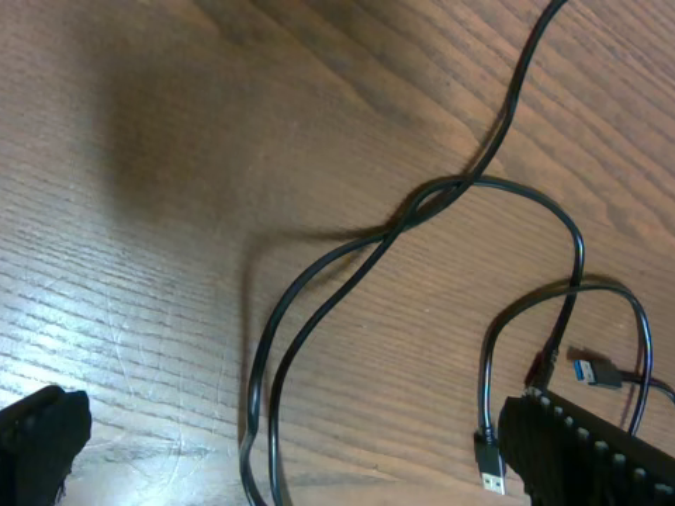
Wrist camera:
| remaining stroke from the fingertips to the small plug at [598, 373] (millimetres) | 152 |
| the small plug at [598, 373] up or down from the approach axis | down |
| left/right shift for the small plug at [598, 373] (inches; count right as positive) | 7 |
